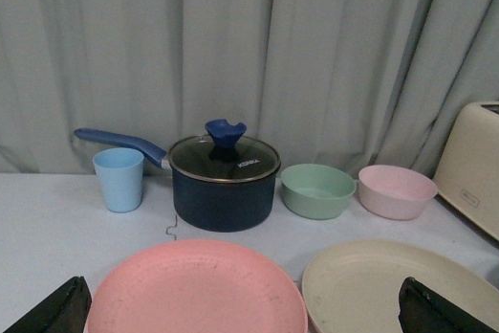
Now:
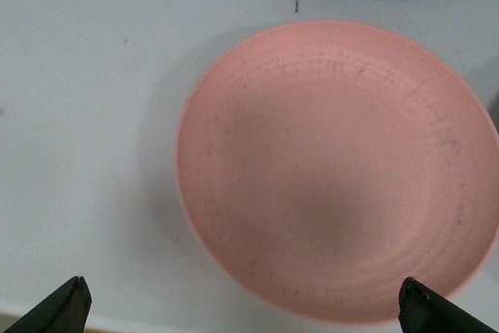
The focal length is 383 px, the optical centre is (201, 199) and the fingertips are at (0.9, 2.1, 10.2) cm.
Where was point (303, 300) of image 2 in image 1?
out of view
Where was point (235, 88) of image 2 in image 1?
[133, 282]
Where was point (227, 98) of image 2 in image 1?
[128, 288]
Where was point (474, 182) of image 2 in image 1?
[293, 317]
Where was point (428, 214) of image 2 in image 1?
out of view
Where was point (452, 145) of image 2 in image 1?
[277, 299]
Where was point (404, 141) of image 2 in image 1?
[247, 301]
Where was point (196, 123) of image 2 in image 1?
[104, 301]
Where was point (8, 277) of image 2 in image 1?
out of view
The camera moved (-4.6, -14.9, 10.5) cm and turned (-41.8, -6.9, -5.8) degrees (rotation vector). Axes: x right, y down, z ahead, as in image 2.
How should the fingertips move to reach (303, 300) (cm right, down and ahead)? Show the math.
Match in image 1: out of view, so can't triangulate
Depth by eye ≈ 24.9 cm
Right of the camera = (x - centre x) * depth / focal length = (303 - 201) * 24.9 / 383 = 6.6 cm
Down from the camera = (y - centre y) * depth / focal length = (300 - 199) * 24.9 / 383 = 6.6 cm
Offset = (right, down, depth) - fingertips = (6.6, 6.6, 24.9) - (0.9, 2.1, 10.2) = (5.7, 4.5, 14.7) cm
Would the fingertips close on that exact spot? no
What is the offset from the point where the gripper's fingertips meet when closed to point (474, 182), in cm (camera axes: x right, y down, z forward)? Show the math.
Match in image 1: (293, 317)
Lens distortion: small
Without the rotation = (293, 317) rotated by (41.8, 6.9, 5.8) degrees = (352, 35)
Shift in y = 35 - 182 = -147 px
Pixels from centre = 35 - 199 = -164 px
Depth = (focal length * move down - pixels from centre * move ahead) / shift = (383 * (-14.9) - (-164) * 10.5) / (-147) = (-5706.7 - (-1722)) / (-147) = -3984.7 / (-147) = 27.1 cm
Right of the camera ≈ 19.6 cm
Down from the camera ≈ -1.3 cm
Offset = (right, down, depth) - fingertips = (19.6, -1.3, 27.1) - (0.9, 2.1, 10.2) = (18.7, -3.4, 16.9) cm
Would the fingertips close on that exact spot? no
